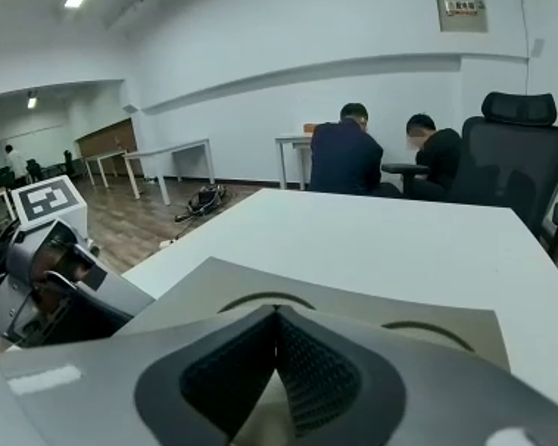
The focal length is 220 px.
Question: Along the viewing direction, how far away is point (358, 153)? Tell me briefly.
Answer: About 1144 mm.

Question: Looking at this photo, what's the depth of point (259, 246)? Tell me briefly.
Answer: Roughly 361 mm.

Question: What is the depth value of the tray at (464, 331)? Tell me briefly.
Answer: 110 mm, roughly.

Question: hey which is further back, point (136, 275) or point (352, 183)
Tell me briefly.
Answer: Point (352, 183) is the farther one.

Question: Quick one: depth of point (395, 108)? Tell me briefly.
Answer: The depth is 1902 mm.

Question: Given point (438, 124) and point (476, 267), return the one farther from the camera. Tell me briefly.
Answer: It's point (438, 124).

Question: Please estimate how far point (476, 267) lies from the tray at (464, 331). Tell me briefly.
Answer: It's about 198 mm.

